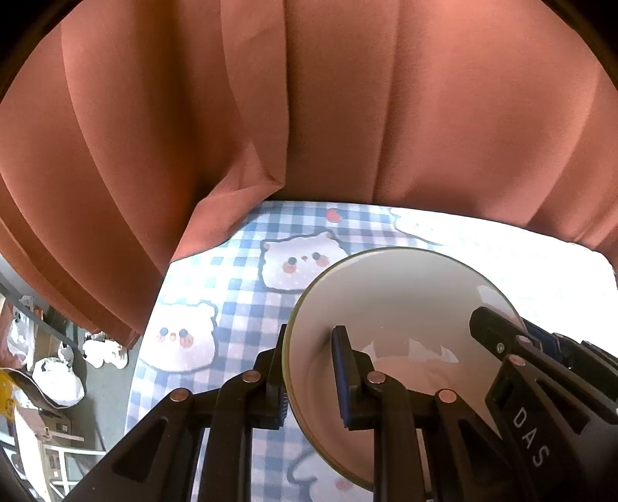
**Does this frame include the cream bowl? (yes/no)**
yes

